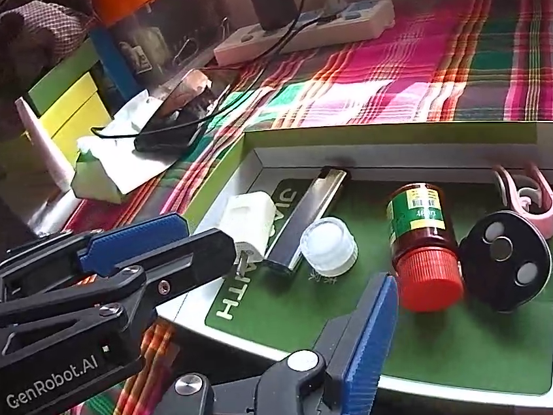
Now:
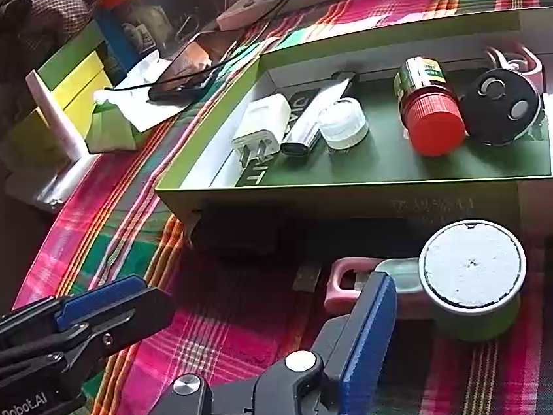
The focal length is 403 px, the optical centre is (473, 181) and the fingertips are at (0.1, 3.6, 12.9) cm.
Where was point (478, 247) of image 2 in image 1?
out of view
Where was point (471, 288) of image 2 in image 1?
out of view
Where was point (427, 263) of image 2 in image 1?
out of view
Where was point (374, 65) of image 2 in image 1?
[368, 161]
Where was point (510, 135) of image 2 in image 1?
[514, 303]
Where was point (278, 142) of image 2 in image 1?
[260, 254]
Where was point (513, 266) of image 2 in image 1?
out of view
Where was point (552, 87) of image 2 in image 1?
out of view
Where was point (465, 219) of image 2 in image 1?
out of view
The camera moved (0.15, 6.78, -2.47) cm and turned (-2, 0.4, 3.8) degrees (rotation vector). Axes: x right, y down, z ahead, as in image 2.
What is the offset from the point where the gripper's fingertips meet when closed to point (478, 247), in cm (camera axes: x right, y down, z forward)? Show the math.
Match in image 1: out of view, so can't triangulate
Depth ≈ 13.0 cm
Right of the camera = (x - centre x) × depth / focal length = (478 - 473) × 13.0 / 403 = 0.2 cm
Down from the camera = (y - centre y) × depth / focal length = (247 - 181) × 13.0 / 403 = 2.1 cm
Offset = (right, down, depth) - fingertips = (0.2, 2.1, 13.0) - (0.1, 3.6, 12.9) = (0.1, -1.5, 0.1) cm
Is that point where the fingertips would close? maybe
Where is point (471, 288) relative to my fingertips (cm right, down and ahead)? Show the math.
Match in image 1: out of view, so can't triangulate
Depth ≈ 12.1 cm
Right of the camera = (x - centre x) × depth / focal length = (471 - 473) × 12.1 / 403 = -0.1 cm
Down from the camera = (y - centre y) × depth / focal length = (288 - 181) × 12.1 / 403 = 3.2 cm
Offset = (right, down, depth) - fingertips = (-0.1, 3.2, 12.1) - (0.1, 3.6, 12.9) = (-0.2, -0.4, -0.8) cm
Is that point where the fingertips would close? yes
